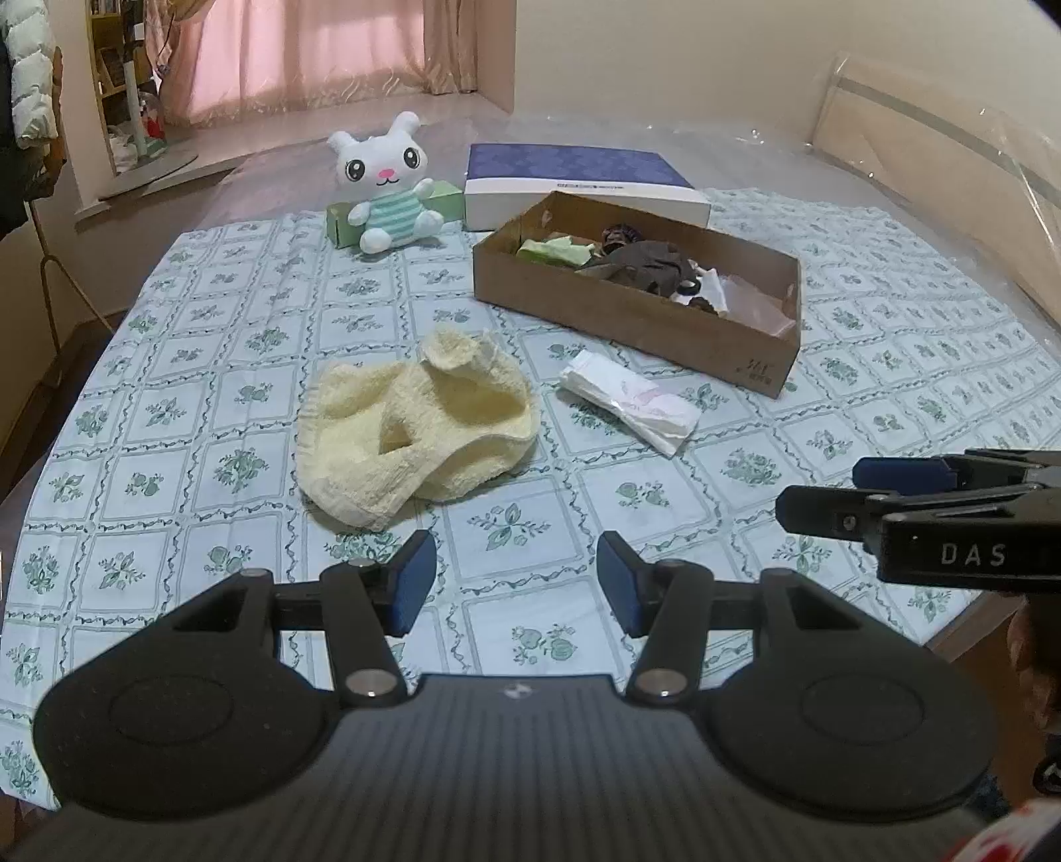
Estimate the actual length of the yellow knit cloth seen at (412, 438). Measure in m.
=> Roughly 0.186 meters
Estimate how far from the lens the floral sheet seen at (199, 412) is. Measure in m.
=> Roughly 0.392 meters
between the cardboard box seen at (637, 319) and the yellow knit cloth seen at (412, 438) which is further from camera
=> The cardboard box
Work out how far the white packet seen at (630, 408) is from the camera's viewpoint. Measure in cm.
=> Roughly 39.1 centimeters
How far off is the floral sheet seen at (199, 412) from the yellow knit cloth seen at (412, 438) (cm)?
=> Roughly 23.1 centimeters
